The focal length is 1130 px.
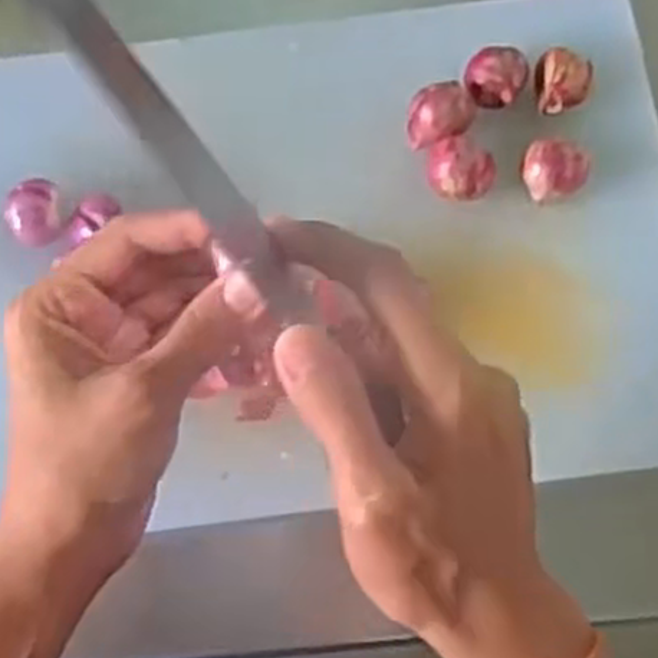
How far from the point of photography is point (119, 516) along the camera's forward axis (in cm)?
33.6

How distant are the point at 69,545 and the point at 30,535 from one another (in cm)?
1.2

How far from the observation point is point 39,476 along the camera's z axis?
330mm

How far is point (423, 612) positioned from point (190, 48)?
12.37 inches

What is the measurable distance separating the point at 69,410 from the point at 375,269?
0.099 metres

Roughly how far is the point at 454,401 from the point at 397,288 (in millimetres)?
36

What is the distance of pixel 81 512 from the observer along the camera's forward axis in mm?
326

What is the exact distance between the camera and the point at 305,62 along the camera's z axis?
0.530 metres

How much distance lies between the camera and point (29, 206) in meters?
0.481

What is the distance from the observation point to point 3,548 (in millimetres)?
328

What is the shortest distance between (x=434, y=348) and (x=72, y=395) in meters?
0.108

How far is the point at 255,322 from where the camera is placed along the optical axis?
34.5 cm

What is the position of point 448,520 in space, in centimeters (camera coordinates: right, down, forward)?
(3.3, 5.3, 31.2)

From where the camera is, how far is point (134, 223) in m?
0.358

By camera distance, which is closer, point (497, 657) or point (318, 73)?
point (497, 657)

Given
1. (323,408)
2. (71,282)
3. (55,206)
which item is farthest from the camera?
(55,206)

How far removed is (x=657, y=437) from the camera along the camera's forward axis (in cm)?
48.1

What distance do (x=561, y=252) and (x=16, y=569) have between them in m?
0.276

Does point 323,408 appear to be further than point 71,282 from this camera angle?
No

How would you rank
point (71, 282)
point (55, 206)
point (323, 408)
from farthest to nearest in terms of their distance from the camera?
point (55, 206)
point (71, 282)
point (323, 408)

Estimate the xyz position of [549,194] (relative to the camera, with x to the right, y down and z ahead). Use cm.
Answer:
(9.6, -5.8, 50.5)

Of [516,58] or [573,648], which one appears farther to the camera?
[516,58]

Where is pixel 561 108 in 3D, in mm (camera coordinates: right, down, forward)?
(101, -96, 507)
